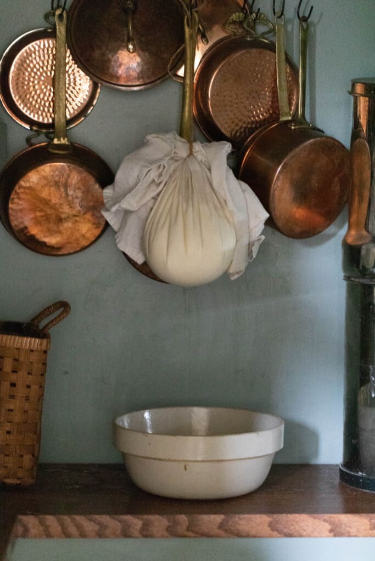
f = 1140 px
Question: Estimate the camera's range to the copper pan at (296,161). In feet, please. Round it. Answer in a sentence.
Answer: The copper pan at (296,161) sits 6 ft from the camera.

Question: Depth to the cream colored bowl at (197,449), please. In feet, please. Round it. Answer in a sentence.
Answer: From the lens, the cream colored bowl at (197,449) is about 5 ft away.

Question: Is distance camera to the hanging cheese bag smaller than 8 ft?
Answer: Yes

Question: How far from the cream colored bowl at (197,449) is the hanging cheese bag at (189,228)? In feet, please. Round it. Answer in a sentence.
Answer: Taking depth into account, the hanging cheese bag at (189,228) and the cream colored bowl at (197,449) are 1 ft apart.

Question: what depth is the brass pan handle at (60,86) at
In feet, please. Round it. Answer in a sentence.
Answer: The distance between the lens and the brass pan handle at (60,86) is 6 ft.

Question: Give me the range from the camera to the bowl rim. In feet, please. Round it. Answer in a sentence.
Answer: The estimated depth of the bowl rim from the camera is 5 ft.

Question: Range to the spot at (312,257)? In feet, please. Round it. Answer in a sentence.
Answer: From the viewpoint of this photo, the spot at (312,257) is 6 ft away.

Question: Estimate how far from the lens the spot at (186,3) is. In feet, please. Round it. Answer in a sentence.
Answer: In this image, the depth of the spot at (186,3) is roughly 6 ft.

